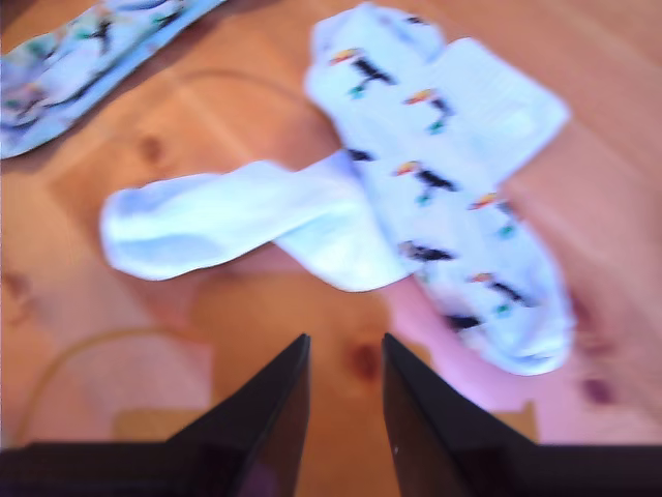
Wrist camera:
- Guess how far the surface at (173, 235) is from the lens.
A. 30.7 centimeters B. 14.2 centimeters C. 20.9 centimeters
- C
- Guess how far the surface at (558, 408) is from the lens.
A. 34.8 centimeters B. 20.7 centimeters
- B
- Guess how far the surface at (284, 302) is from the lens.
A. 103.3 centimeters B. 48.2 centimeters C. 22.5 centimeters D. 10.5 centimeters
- C
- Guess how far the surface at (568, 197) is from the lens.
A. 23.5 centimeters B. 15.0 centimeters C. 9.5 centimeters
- A
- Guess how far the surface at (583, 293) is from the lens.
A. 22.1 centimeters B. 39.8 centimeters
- A
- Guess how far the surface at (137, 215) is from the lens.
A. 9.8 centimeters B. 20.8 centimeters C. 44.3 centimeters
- B
